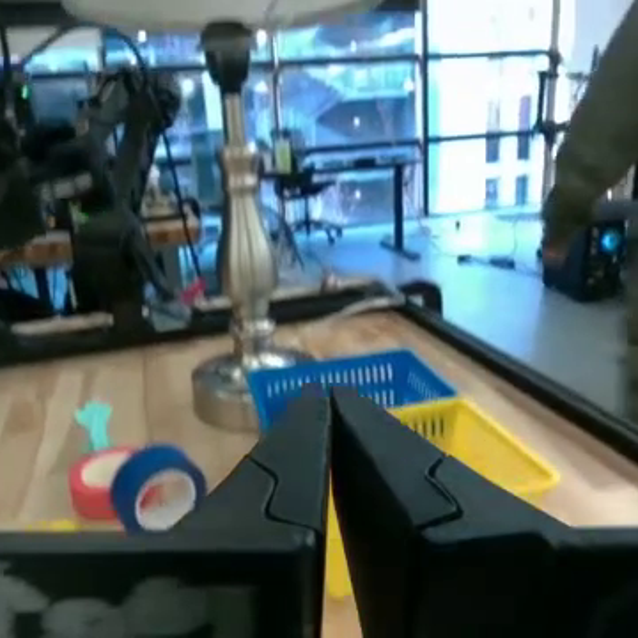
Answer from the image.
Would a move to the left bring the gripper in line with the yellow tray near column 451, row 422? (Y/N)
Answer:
N.
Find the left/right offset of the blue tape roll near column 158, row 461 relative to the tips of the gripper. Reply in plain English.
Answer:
For the blue tape roll near column 158, row 461: 93 mm to the left.
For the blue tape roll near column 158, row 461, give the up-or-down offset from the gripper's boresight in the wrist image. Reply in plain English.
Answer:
Nudge it 164 mm down.
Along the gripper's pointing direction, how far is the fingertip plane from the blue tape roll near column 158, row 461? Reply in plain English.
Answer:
Looks like 223 mm.
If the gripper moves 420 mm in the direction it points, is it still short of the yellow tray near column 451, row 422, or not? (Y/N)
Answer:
N.
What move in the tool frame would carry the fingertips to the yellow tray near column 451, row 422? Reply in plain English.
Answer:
The fingertips will meet the yellow tray near column 451, row 422 after a gripper-frame move of 112 mm to the right, 166 mm down and 276 mm forward.
